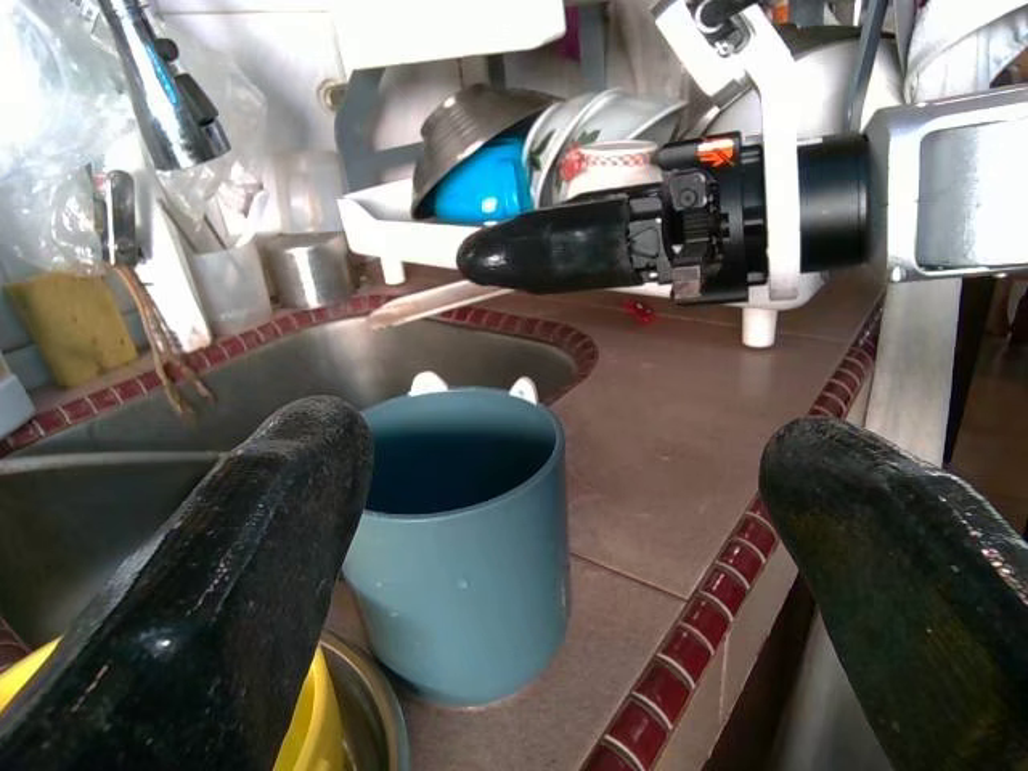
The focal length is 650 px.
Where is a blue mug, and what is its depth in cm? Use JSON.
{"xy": [455, 569], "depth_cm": 19.8}
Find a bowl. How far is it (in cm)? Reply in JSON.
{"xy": [473, 116], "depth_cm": 67.0}
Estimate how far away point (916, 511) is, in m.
0.070
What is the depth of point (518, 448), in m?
0.251
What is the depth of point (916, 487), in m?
0.073
